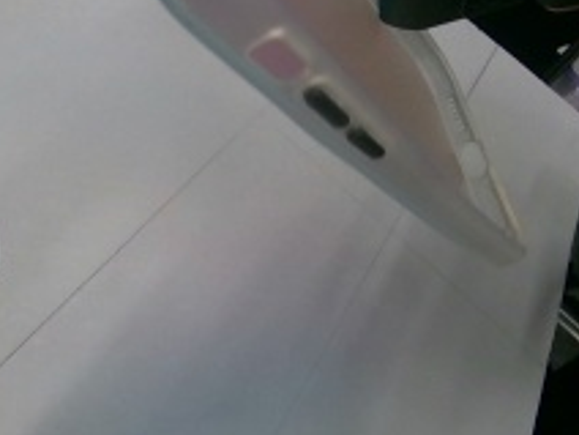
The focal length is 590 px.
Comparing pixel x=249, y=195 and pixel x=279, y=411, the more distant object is pixel x=249, y=195.
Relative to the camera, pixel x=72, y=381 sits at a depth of 199 mm.
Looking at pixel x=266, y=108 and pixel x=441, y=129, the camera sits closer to pixel x=441, y=129.
